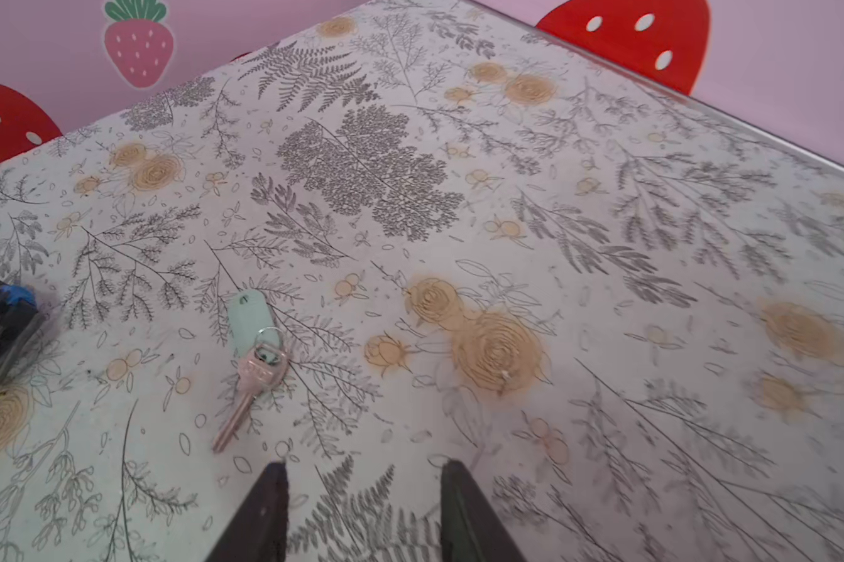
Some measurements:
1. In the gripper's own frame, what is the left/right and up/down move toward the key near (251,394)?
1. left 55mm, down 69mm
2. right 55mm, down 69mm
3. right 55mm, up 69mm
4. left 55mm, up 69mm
1.
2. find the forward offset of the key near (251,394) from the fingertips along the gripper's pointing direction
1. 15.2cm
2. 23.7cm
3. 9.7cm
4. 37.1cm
3.
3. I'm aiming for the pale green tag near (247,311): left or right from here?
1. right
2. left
2.
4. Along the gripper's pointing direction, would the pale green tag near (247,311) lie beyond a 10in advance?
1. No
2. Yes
1.
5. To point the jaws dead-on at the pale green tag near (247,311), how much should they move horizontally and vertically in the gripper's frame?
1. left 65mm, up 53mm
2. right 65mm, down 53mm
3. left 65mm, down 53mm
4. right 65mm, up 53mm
3.
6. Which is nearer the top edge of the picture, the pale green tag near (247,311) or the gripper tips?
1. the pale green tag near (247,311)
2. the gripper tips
1.
